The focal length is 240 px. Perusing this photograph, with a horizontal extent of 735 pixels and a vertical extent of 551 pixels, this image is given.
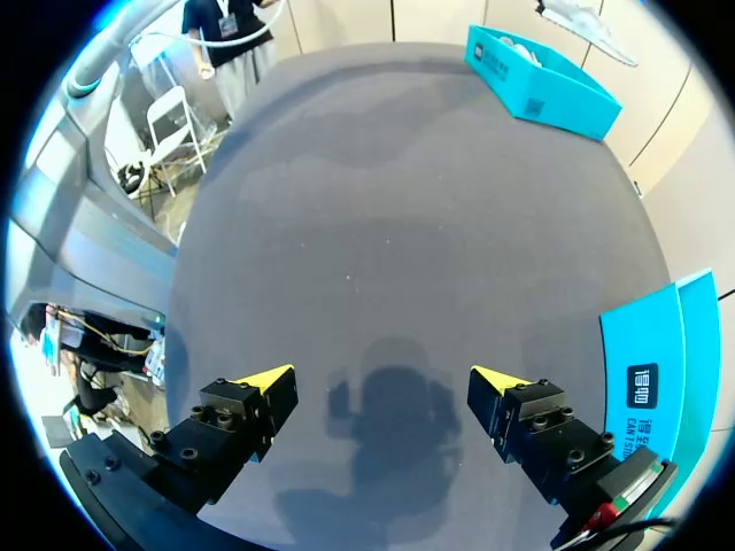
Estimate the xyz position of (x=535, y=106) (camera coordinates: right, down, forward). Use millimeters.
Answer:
(309, -358, 317)

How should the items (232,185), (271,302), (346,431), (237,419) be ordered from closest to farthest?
(237,419) → (346,431) → (271,302) → (232,185)

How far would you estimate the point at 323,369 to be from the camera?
240 mm

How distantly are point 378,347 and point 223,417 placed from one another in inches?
7.62

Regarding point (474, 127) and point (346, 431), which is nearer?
point (346, 431)

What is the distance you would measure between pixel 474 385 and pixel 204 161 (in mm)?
2380

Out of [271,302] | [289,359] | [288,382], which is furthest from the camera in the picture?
[271,302]

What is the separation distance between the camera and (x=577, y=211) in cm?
28.5

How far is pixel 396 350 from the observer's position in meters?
0.242

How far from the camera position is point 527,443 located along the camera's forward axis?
0.052 metres

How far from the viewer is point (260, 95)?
452 millimetres

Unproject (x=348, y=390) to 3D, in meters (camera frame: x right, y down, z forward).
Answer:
(-0.036, 0.112, 0.232)

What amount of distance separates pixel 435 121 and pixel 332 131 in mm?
184

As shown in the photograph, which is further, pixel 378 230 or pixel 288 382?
pixel 378 230

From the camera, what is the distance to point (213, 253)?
0.967ft

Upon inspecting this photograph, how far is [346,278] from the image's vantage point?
0.270 meters

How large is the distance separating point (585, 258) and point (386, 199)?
11.88 inches

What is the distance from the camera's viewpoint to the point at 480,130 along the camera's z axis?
0.345 meters

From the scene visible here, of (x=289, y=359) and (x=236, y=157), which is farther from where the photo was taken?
(x=236, y=157)

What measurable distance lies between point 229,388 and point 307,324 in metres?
0.187

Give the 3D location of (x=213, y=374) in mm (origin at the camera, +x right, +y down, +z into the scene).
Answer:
(-221, 119, 239)

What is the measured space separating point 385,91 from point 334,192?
12.14 inches

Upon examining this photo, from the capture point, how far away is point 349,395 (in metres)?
0.230
